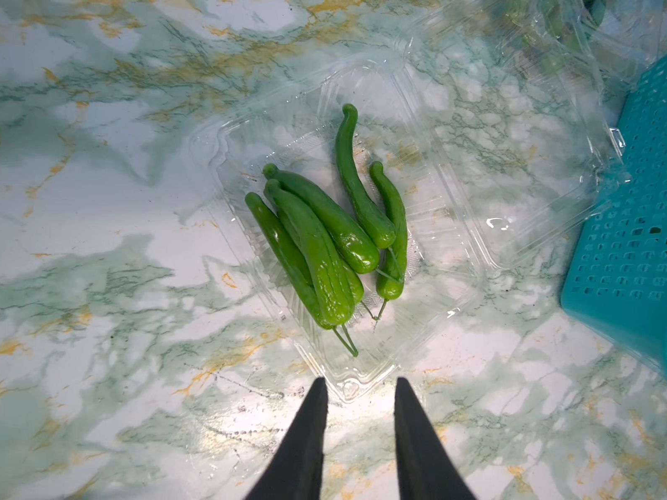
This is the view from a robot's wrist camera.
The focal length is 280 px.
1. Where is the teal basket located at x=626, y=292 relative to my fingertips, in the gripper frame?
right by 21.3 centimeters, down by 4.9 centimeters, forward by 11.4 centimeters
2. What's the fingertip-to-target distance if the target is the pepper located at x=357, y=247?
10.4 centimeters
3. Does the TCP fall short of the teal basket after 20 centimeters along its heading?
no
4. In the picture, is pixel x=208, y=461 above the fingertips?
no
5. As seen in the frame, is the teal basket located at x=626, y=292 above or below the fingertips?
above
